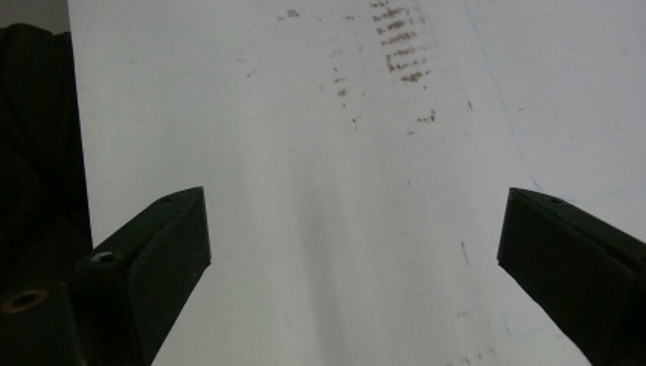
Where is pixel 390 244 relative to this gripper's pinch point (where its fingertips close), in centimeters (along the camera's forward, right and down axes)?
(10.9, 3.7, 3.5)

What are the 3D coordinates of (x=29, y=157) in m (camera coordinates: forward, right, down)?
(0.338, -0.301, -0.025)

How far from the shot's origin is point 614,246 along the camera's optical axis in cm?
6.5

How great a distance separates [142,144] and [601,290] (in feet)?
0.81

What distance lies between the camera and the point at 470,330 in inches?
8.38

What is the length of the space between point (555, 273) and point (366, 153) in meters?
0.16

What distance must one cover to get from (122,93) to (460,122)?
0.24 meters

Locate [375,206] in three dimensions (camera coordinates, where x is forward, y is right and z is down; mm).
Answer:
(226, 36, 16)

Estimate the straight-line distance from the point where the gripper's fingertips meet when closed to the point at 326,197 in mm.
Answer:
114

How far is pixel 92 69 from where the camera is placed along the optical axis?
0.24m

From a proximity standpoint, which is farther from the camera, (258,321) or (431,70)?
(431,70)

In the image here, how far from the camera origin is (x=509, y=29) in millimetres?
259

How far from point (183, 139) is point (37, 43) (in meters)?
0.28

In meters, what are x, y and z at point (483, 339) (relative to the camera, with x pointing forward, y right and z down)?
(0.212, 0.104, 0.101)

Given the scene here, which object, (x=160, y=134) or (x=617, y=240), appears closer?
(x=617, y=240)

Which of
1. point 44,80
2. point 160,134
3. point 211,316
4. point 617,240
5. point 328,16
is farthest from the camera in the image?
point 44,80

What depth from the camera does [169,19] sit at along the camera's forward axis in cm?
24.7

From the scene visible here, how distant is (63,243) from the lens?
323 mm

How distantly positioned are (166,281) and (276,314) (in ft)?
0.49

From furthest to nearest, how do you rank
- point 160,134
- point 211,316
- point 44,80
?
point 44,80
point 160,134
point 211,316

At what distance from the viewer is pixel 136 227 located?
0.07 metres

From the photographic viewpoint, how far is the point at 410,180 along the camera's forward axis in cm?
23.1

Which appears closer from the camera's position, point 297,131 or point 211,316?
point 211,316

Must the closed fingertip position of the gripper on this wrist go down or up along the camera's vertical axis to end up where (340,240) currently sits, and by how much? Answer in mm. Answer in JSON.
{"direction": "down", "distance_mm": 32}

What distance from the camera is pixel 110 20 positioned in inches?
9.61

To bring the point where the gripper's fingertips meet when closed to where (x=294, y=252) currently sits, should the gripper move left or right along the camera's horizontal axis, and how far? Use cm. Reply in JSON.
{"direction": "left", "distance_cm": 2.7}

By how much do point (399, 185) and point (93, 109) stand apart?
0.724ft
